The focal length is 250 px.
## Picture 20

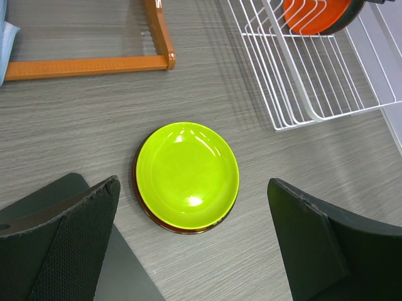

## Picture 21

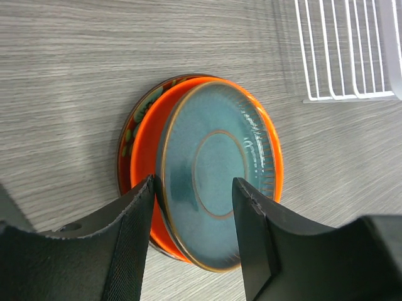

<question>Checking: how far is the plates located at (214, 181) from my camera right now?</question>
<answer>186 mm</answer>
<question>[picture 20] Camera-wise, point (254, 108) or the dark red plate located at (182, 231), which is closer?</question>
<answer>The dark red plate located at (182, 231)</answer>
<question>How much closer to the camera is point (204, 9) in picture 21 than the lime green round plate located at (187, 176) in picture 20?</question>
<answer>114 mm</answer>
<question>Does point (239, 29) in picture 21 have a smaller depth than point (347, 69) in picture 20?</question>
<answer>Yes</answer>
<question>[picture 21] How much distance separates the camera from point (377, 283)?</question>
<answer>37 mm</answer>
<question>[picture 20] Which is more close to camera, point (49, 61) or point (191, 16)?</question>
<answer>Point (49, 61)</answer>
